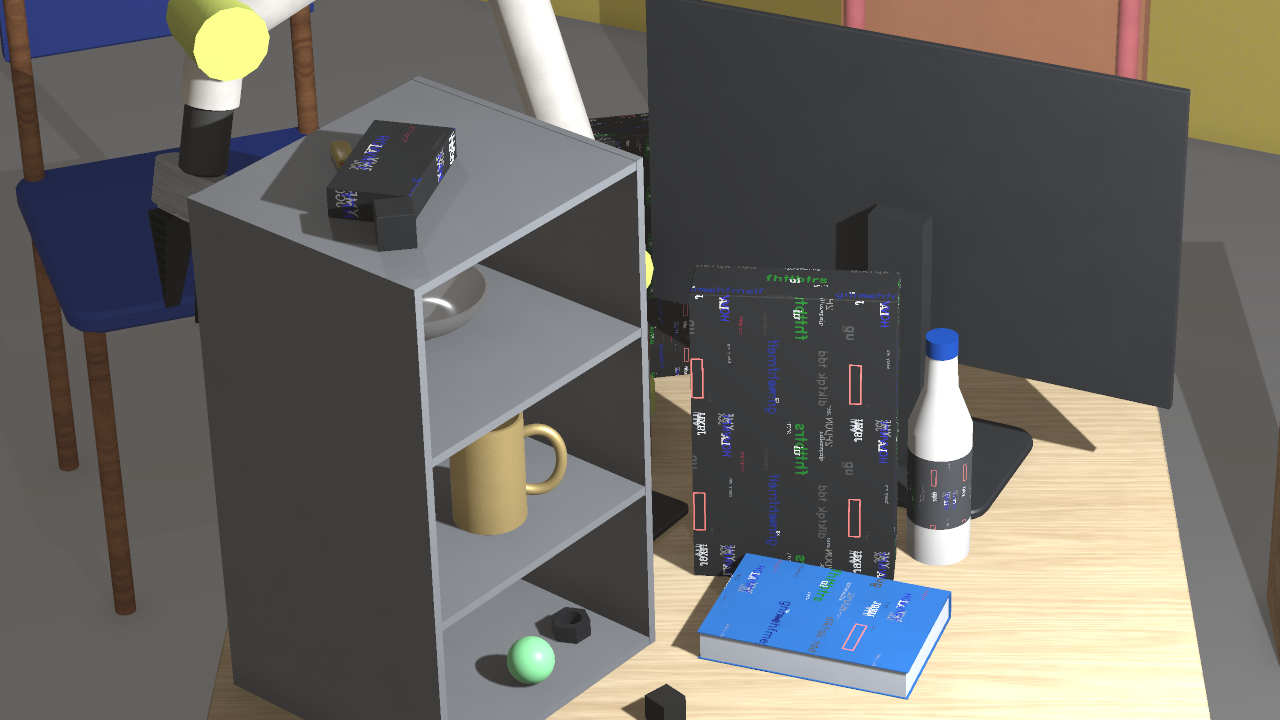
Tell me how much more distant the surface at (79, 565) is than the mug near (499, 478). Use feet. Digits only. 6.0
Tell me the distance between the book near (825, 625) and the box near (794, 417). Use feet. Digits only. 0.6
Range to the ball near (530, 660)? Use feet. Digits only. 10.9
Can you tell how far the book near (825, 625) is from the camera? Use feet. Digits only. 11.1
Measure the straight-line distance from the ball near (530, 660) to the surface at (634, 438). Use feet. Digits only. 0.7
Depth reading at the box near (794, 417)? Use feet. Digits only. 11.2
